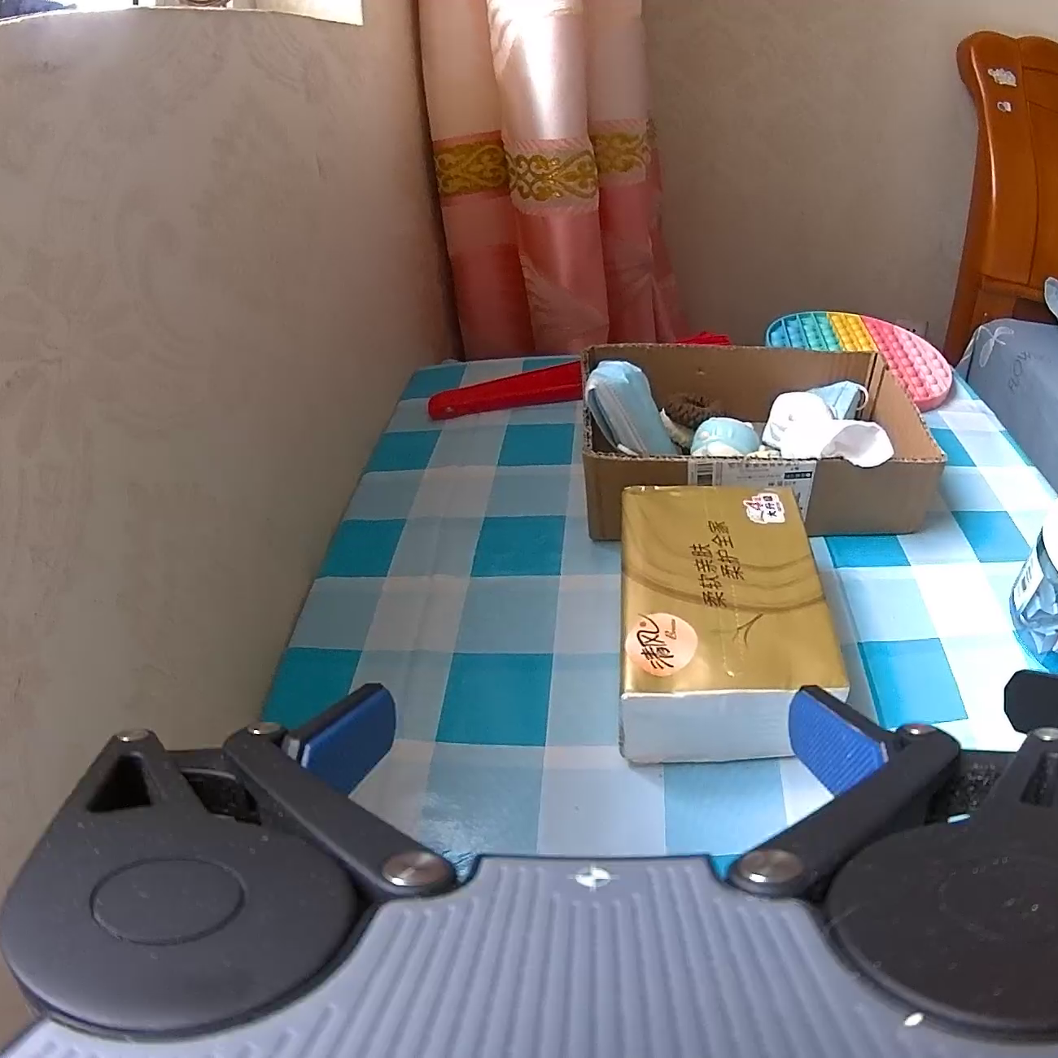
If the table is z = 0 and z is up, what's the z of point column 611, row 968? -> Approx. 20.3 centimeters.
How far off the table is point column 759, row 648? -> Approx. 6.2 centimeters.
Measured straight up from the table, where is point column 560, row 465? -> Approx. 0.0 centimeters.
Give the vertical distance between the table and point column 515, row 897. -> Approx. 19.8 centimeters.
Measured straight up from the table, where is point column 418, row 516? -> Approx. 0.0 centimeters.
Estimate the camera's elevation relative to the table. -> Approx. 26.4 centimeters.
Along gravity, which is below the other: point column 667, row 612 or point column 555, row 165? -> Point column 667, row 612.
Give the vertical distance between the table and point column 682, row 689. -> Approx. 6.1 centimeters.
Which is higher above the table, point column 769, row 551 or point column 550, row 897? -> Point column 550, row 897.
